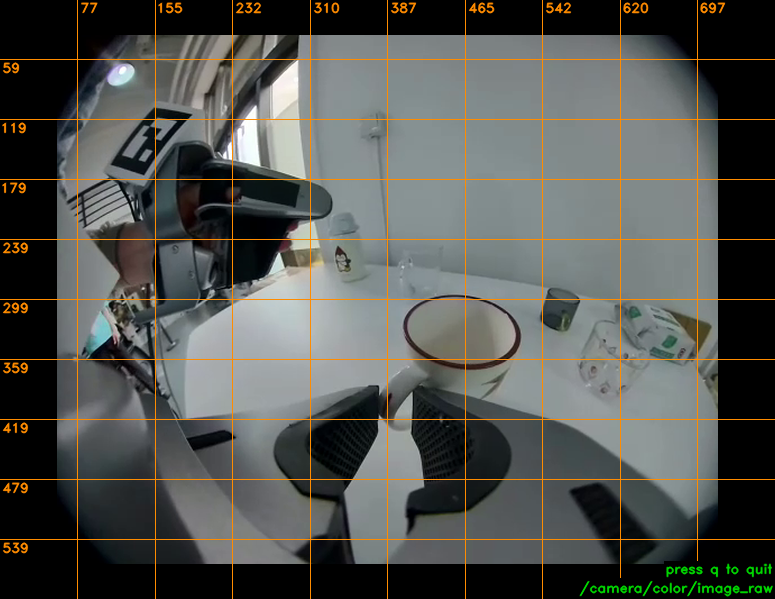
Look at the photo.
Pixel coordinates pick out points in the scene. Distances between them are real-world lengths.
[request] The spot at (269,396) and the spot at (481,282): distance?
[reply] around 45.6 centimetres
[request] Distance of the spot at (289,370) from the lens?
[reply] around 21.1 centimetres
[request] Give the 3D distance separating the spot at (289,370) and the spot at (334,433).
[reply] around 19.3 centimetres
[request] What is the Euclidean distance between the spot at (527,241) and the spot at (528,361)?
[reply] around 41.6 centimetres
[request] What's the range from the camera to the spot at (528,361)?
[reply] around 16.5 centimetres
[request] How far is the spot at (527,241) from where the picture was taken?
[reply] around 39.8 centimetres
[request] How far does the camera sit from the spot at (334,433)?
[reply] around 6.2 centimetres
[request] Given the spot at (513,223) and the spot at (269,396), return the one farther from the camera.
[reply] the spot at (513,223)
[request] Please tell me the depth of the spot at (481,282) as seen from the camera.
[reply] around 37.3 centimetres
